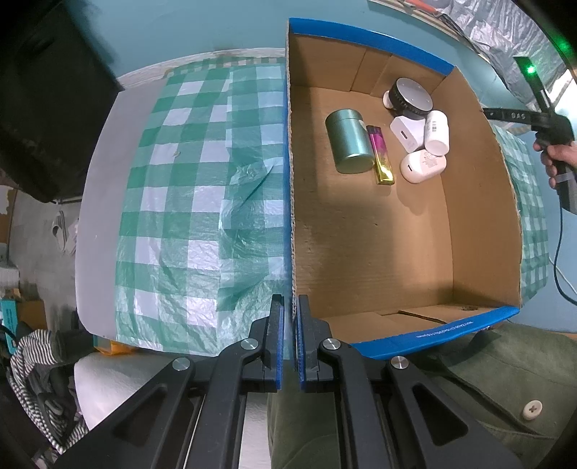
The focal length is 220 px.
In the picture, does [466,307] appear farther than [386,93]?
No

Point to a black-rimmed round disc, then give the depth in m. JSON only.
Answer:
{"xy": [411, 96], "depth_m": 0.200}

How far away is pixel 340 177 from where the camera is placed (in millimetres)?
235

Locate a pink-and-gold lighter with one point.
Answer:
(378, 155)

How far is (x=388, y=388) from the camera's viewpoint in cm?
6.1

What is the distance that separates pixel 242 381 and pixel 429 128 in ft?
0.986

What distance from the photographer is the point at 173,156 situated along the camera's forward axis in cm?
23.0

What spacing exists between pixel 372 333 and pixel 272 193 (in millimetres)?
164

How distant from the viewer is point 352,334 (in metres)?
0.157

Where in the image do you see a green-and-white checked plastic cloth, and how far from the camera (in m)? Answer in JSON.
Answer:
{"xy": [202, 216], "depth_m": 0.222}

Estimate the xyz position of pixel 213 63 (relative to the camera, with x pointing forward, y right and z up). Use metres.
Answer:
(0.253, -0.118, 0.287)

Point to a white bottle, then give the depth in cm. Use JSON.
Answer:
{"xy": [437, 131], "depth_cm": 19.3}

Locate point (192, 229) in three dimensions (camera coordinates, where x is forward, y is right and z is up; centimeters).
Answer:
(22.0, -10.0, 1.3)

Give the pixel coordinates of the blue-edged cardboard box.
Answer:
(289, 144)

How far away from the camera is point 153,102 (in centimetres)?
24.0

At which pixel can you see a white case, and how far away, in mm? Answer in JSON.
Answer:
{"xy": [424, 166], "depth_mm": 217}

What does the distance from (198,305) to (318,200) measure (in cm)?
16.7

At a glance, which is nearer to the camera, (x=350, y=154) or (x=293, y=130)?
(x=350, y=154)

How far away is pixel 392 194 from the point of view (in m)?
0.237

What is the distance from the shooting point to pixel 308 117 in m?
0.244

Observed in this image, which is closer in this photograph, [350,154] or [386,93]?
[350,154]

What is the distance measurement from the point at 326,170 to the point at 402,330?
18.0 centimetres

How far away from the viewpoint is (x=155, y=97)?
0.791ft
